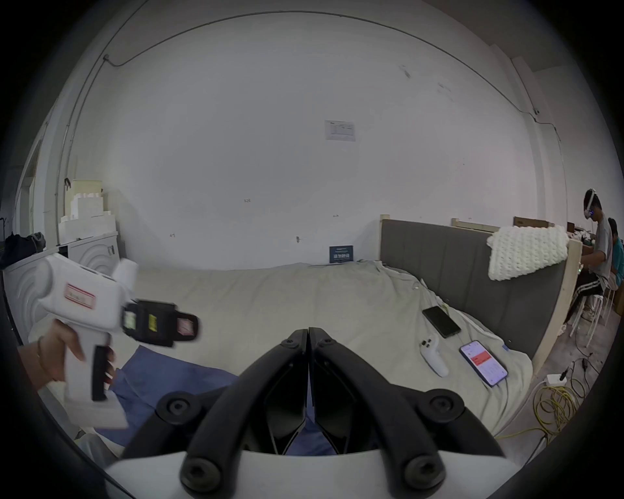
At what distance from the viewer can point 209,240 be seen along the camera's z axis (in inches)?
47.16

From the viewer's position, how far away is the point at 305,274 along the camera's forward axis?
1.057 meters

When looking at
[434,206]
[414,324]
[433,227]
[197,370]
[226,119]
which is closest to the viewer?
[197,370]

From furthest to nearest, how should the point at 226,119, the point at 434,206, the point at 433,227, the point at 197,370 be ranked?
the point at 434,206 → the point at 226,119 → the point at 433,227 → the point at 197,370

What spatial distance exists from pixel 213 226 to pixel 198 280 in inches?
16.78

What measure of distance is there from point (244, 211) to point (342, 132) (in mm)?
894

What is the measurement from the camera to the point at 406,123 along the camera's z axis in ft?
3.850

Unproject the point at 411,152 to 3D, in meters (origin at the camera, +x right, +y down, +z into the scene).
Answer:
(0.804, -0.795, 1.231)

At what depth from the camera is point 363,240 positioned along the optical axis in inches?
52.14

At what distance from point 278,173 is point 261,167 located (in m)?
0.128

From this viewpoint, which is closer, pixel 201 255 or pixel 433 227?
pixel 433 227

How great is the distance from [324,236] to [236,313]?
2.722 ft

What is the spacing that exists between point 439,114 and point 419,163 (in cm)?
67.8

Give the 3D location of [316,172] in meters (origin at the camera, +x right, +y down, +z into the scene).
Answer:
(0.027, -0.534, 1.196)

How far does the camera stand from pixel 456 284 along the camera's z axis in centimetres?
53.3

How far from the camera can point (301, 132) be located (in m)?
1.124

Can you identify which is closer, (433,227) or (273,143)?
(433,227)

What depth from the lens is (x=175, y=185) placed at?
108.5cm

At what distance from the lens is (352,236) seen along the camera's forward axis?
1311mm

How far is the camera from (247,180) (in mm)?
1155

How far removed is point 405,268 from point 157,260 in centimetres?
178.4

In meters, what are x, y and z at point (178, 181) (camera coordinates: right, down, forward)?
(-0.994, -0.513, 1.082)

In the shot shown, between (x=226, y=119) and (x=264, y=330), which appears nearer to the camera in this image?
(x=264, y=330)
